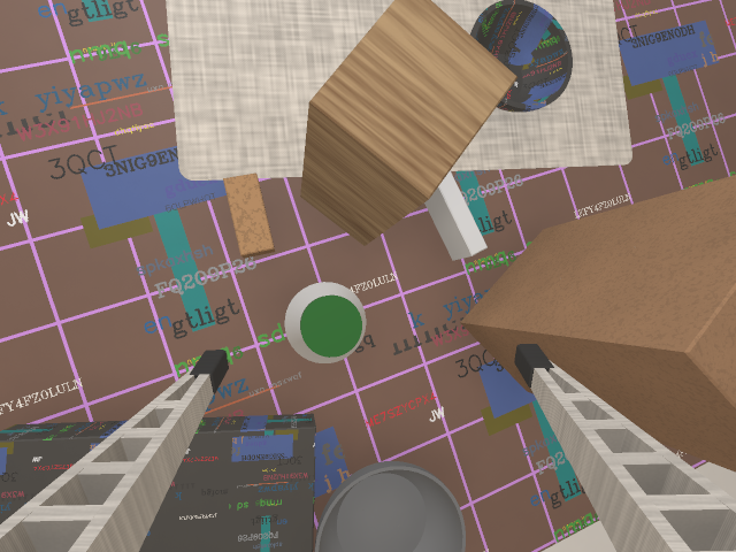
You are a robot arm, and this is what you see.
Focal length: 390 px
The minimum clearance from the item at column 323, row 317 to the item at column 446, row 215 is 9.2 centimetres.
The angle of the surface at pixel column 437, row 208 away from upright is 0 deg.
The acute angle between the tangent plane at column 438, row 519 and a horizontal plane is 51 deg.
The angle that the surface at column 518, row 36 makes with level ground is 55 deg.
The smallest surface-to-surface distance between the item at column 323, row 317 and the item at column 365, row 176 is 4.1 centimetres.
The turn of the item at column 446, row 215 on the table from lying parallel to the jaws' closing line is 64 deg.
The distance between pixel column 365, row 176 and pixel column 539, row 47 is 23.6 centimetres.
